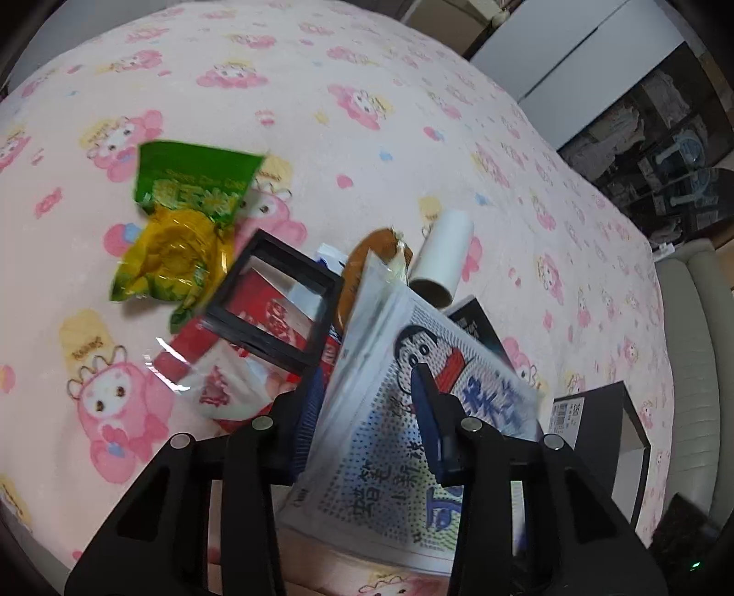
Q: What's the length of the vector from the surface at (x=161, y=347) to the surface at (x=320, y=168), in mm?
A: 198
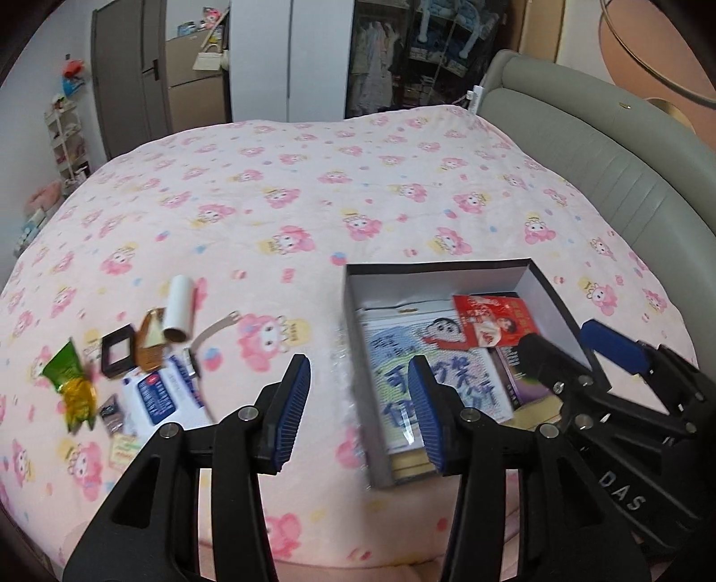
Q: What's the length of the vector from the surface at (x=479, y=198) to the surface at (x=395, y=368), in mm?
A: 509
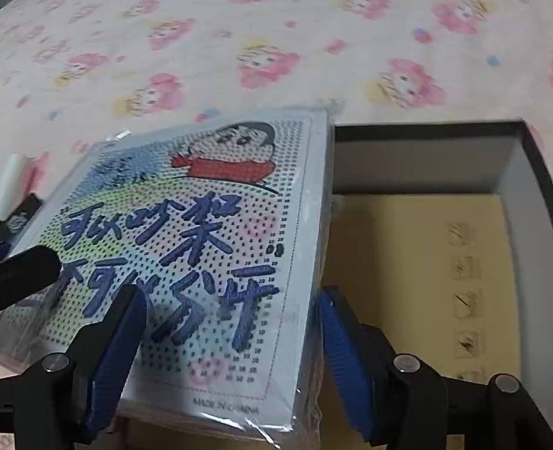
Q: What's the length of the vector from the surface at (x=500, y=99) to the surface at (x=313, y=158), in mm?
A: 308
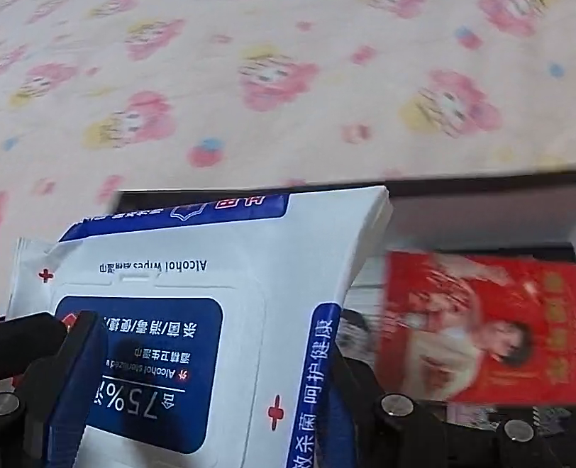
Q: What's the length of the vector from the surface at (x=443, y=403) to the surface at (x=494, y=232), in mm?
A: 106
